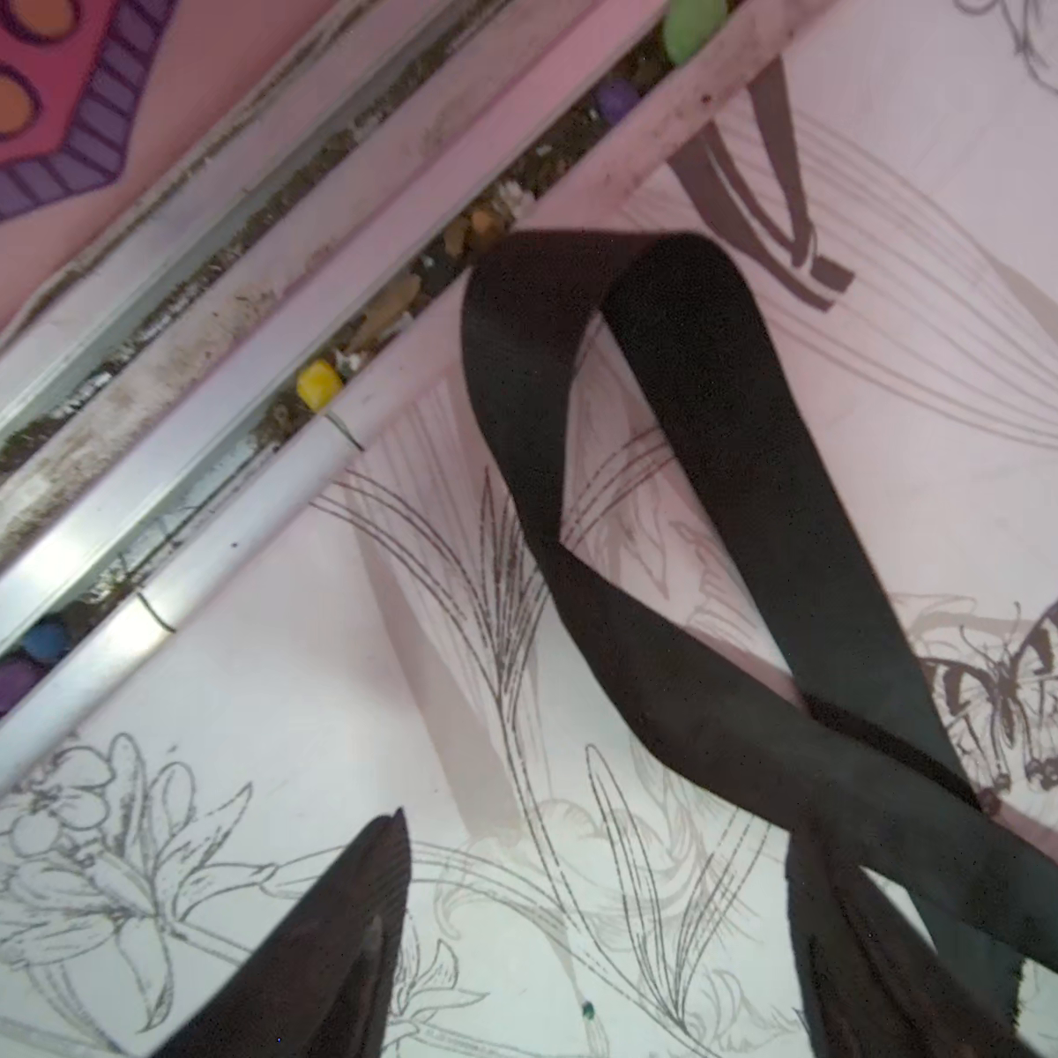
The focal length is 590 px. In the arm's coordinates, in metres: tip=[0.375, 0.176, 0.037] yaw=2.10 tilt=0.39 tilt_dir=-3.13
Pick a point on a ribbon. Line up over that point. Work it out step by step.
Ribbon: at (778, 512)
Spot straight below the gripper: (561, 764)
Offset right in the image ≈ 0.044 m
Offset up in the image ≈ 0.048 m
Image right, in the arm's axes = (cos(yaw), sin(yaw)) = (cos(2.10), sin(2.10)) = (-0.505, 0.863)
Image up, in the arm's axes = (-sin(yaw), cos(yaw)) = (-0.863, -0.505)
Move = offset right × image right + offset up × image up = 0.044 × (-0.505, 0.863) + 0.048 × (-0.863, -0.505) = (-0.064, 0.014) m
Goal = tip + move = (0.375, 0.176) + (-0.064, 0.014) = (0.311, 0.190) m
Length of the move = √((-0.064)² + 0.014²) = 0.066 m
Lined up already (within 0.02 m)? 0.066 ≥ 0.02, so no
